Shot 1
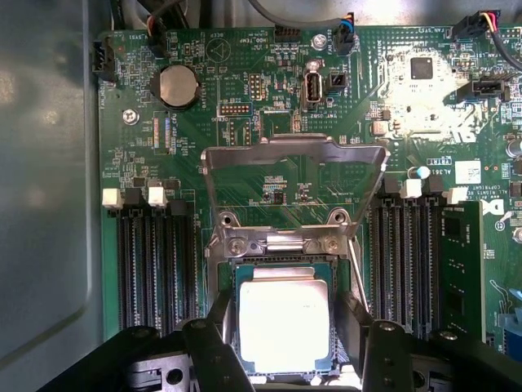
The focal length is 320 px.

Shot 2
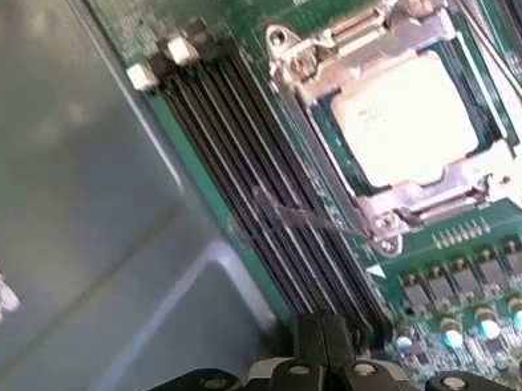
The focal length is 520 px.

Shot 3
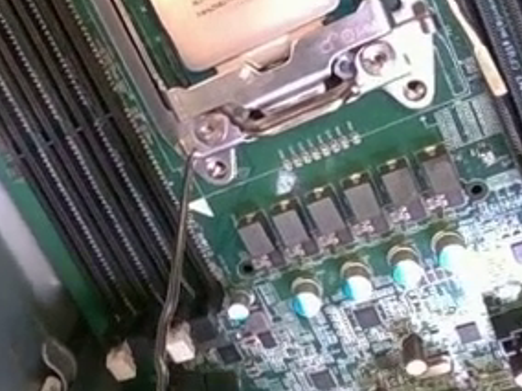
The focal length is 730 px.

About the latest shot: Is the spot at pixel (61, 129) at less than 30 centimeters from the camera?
yes

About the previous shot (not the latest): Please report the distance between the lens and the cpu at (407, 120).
18.2 centimeters

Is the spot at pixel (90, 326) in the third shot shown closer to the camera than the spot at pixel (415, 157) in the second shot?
no

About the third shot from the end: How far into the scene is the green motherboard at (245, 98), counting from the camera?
16.0 centimeters

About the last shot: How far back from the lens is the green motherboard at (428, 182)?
19.8 centimeters

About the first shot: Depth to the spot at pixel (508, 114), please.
16.2 centimeters

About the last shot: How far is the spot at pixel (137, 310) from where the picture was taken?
22.3 centimeters

